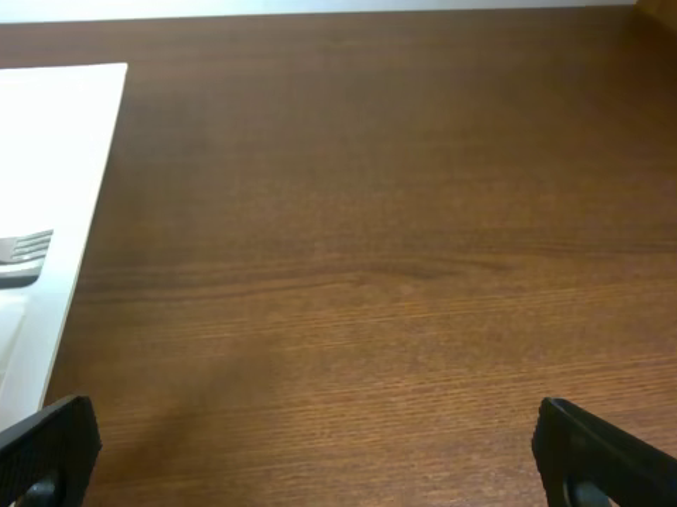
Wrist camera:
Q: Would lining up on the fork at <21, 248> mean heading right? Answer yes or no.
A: No.
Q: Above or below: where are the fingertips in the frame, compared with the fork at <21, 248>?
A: Below.
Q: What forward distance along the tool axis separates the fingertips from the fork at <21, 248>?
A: About 19.2 cm.
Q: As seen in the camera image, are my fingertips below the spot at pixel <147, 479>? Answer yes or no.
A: No.
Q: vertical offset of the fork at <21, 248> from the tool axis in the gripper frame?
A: 4.8 cm down.
